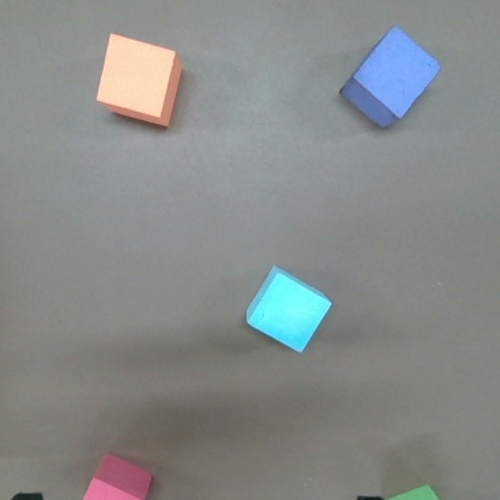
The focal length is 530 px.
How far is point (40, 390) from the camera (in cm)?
58.9
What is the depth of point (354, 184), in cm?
55.5
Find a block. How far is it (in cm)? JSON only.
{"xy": [397, 71], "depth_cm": 47.6}
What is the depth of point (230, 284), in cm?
57.1
